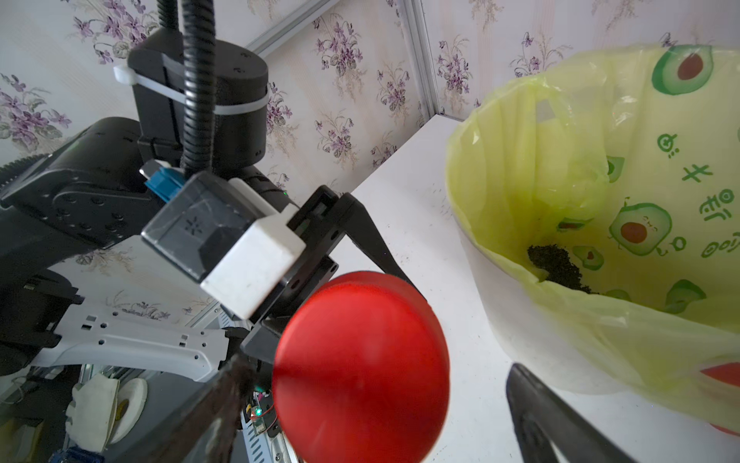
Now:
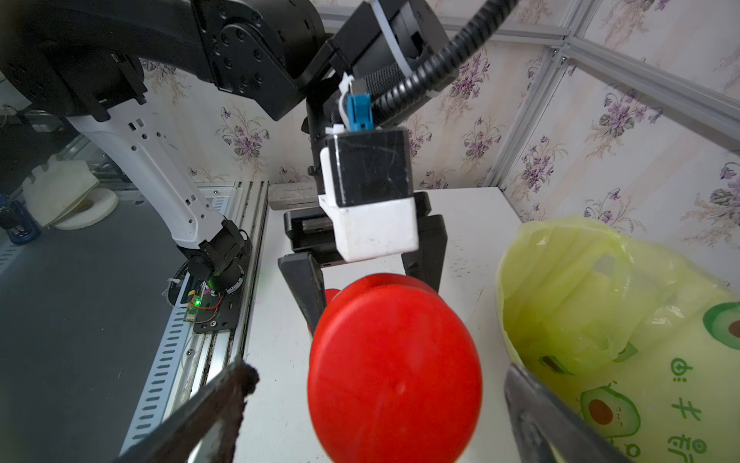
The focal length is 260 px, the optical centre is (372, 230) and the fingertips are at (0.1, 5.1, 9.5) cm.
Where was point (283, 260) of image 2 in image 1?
[249, 344]
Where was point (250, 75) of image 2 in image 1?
[110, 219]
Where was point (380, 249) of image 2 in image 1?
[263, 286]
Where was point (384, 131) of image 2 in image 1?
[182, 191]
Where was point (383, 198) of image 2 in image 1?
[230, 243]
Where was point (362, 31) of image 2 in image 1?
[157, 108]
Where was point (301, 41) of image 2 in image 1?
[131, 157]
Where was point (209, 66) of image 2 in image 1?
[78, 240]
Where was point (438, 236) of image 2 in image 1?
[354, 212]
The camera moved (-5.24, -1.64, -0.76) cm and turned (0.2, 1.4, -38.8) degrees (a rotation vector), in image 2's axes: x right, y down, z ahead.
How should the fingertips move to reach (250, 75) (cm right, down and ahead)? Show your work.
Same point in image 1: (110, 219)
Lens distortion: small
With the camera's turn undone = (110, 219) rotated by (-0.2, -1.4, 38.8) degrees = (164, 52)
Disparity in x = 164 - 250 = -86 px
Pixels from centre = 164 - 372 = -208 px
Depth = (focal length * move right - pixels from centre * move ahead) / disparity = (260 * (-5.24) - (-208) * (-0.76)) / (-86) = (-1362.4 - 158.08) / (-86) = -1520.48 / (-86) = 17.7 cm
Right of the camera ≈ -8.3 cm
Down from the camera ≈ -9.9 cm
Offset = (right, down, depth) - fingertips = (-8.3, -9.9, 17.7) - (0.1, 5.1, 9.5) = (-8.4, -15.0, 8.2) cm
Would the fingertips close on that exact spot? no
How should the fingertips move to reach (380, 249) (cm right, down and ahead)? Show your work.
Same point in image 1: (263, 286)
Lens distortion: small
With the camera's turn undone = (263, 286) rotated by (-0.2, -1.4, 38.8) degrees = (244, 204)
Disparity in x = 244 - 380 = -136 px
Pixels from centre = 244 - 372 = -128 px
Depth = (focal length * move right - pixels from centre * move ahead) / disparity = (260 * (-5.24) - (-128) * (-0.76)) / (-136) = (-1362.4 - 97.28) / (-136) = -1459.68 / (-136) = 10.7 cm
Right of the camera = (x - centre x) * depth / focal length = (380 - 372) * 10.7 / 260 = 0.3 cm
Down from the camera = (y - centre y) * depth / focal length = (249 - 230) * 10.7 / 260 = 0.8 cm
Offset = (right, down, depth) - fingertips = (0.3, 0.8, 10.7) - (0.1, 5.1, 9.5) = (0.2, -4.3, 1.2) cm
Would the fingertips close on that exact spot? no
